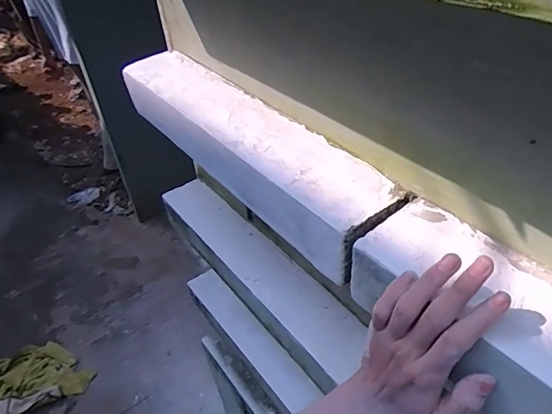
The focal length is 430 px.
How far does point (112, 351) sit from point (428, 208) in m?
1.783

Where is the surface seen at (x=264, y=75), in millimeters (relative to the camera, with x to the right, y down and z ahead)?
(-14, -166, 541)

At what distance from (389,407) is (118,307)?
6.140 ft

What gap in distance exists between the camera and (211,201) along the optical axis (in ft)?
2.769

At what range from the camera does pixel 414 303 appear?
1.017 feet

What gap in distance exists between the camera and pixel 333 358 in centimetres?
58.6

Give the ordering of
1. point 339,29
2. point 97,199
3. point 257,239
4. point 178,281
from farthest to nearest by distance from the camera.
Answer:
point 97,199 → point 178,281 → point 257,239 → point 339,29

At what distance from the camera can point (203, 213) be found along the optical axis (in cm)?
82.1

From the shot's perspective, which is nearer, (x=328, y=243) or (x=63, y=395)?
(x=328, y=243)

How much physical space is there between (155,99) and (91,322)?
1.601m

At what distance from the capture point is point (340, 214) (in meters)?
0.393

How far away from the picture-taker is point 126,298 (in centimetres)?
203.0

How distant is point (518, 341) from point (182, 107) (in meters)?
0.468

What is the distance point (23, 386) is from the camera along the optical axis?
1.660 meters

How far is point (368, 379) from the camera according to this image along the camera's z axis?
0.361 m

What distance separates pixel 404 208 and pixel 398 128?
73 mm

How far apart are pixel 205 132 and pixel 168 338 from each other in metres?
1.539

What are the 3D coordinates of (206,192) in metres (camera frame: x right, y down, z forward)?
(-0.140, -0.029, 0.867)

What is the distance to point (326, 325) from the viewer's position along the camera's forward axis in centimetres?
62.5

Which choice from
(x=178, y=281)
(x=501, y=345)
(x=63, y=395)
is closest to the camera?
(x=501, y=345)

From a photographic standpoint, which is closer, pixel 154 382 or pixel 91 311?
pixel 154 382

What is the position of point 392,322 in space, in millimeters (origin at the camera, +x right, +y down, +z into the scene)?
(89, 89, 327)

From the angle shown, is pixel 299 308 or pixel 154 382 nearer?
pixel 299 308
